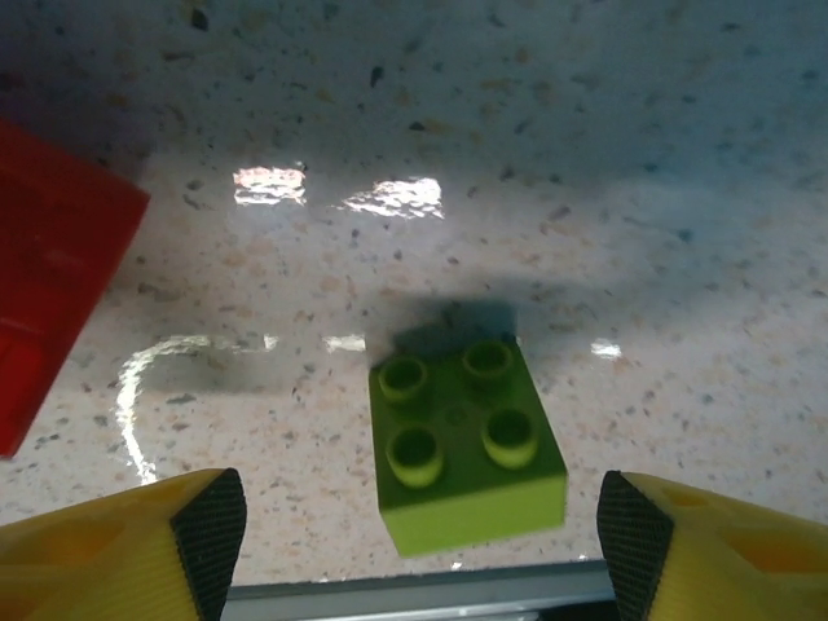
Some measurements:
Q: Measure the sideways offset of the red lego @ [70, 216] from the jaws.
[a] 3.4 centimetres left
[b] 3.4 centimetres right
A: [a] 3.4 centimetres left
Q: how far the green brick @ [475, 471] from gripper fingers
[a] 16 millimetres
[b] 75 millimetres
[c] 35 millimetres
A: [a] 16 millimetres
